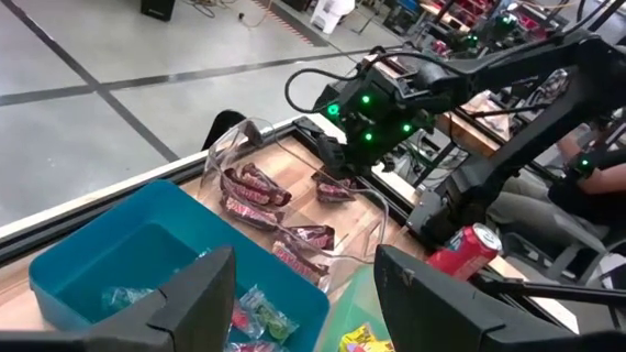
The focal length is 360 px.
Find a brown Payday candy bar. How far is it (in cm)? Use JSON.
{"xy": [264, 219], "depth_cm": 53.4}
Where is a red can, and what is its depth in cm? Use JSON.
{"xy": [470, 249], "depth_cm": 57.1}
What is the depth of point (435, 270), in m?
0.09
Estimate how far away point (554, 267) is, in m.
1.76
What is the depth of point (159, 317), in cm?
6.2
